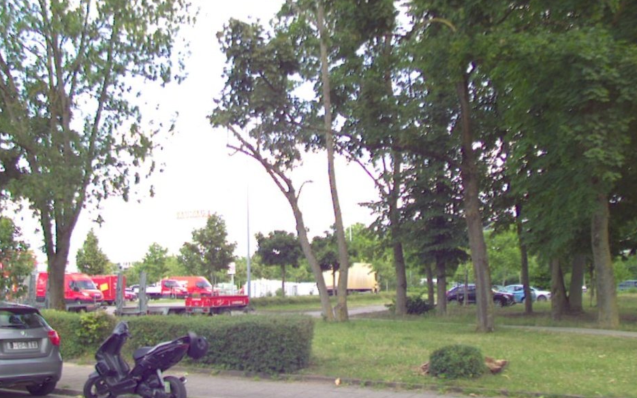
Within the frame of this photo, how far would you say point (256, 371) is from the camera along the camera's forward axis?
35.7 ft

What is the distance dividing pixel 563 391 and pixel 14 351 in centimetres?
731

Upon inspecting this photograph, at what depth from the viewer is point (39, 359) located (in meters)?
9.01

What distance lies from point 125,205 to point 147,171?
10.7ft

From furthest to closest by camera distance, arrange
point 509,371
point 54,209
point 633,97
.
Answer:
1. point 54,209
2. point 633,97
3. point 509,371

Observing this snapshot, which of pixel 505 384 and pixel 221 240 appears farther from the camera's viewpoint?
pixel 221 240

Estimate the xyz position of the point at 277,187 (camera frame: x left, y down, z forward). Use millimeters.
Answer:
(1524, -394, 24975)

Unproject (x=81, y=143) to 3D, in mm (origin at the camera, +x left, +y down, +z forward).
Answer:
(8565, -1972, 24006)

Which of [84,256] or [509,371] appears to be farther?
[84,256]

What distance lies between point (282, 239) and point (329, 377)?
40037 millimetres

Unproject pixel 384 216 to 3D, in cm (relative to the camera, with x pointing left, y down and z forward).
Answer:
(-269, 72, 2913)

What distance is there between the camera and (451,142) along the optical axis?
1857 centimetres

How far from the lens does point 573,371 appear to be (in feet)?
34.2

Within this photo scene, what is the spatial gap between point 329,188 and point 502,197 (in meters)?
10.4

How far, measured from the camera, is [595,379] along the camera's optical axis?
978cm

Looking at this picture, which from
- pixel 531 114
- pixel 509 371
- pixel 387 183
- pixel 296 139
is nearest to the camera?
pixel 509 371

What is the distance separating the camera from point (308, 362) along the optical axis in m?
10.8

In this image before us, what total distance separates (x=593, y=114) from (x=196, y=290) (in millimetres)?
62365

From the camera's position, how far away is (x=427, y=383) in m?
9.67

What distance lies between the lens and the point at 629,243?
21.9 m

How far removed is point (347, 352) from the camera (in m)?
13.6

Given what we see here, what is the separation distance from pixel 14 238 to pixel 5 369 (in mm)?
13622
